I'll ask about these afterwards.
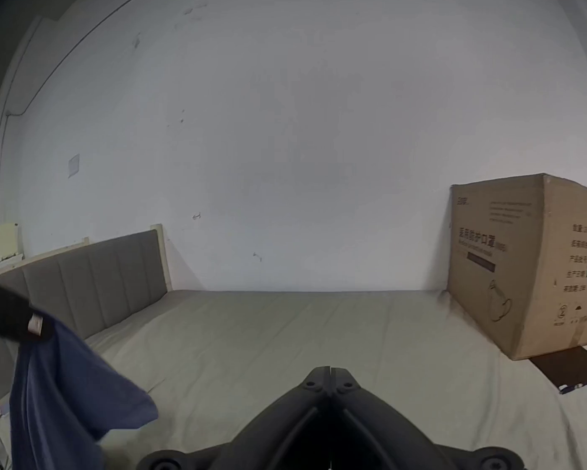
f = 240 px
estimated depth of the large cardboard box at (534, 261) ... 14.5 inches.
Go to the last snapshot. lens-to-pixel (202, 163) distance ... 46.6 inches.
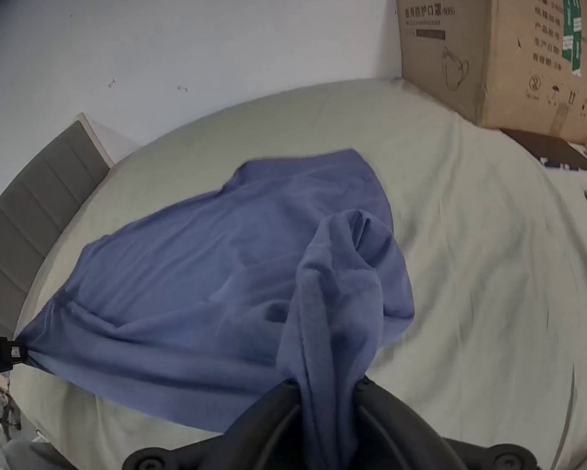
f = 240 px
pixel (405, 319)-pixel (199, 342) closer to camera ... Pixel (405, 319).
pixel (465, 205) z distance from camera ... 9.7 inches.
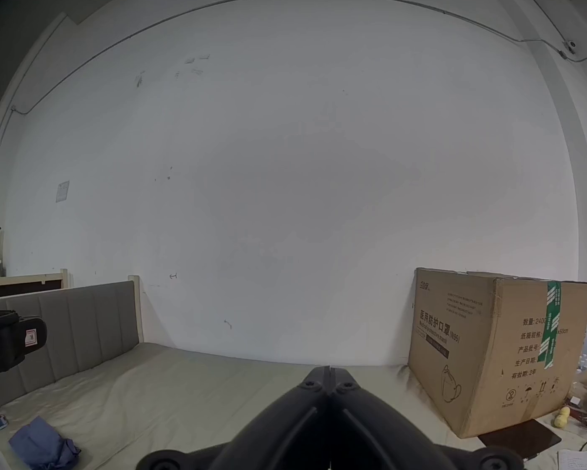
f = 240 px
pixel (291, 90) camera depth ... 48.4 inches.
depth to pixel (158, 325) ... 46.8 inches.
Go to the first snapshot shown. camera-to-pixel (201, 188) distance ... 47.2 inches.
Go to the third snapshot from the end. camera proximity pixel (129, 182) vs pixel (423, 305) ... Pixel (423, 305).
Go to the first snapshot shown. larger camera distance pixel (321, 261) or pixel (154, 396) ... Pixel (321, 261).
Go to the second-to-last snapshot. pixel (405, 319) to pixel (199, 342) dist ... 7.7 inches.
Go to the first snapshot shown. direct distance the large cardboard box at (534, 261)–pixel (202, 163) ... 55.0 inches.
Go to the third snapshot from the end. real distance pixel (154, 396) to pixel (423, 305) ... 37.6 inches.
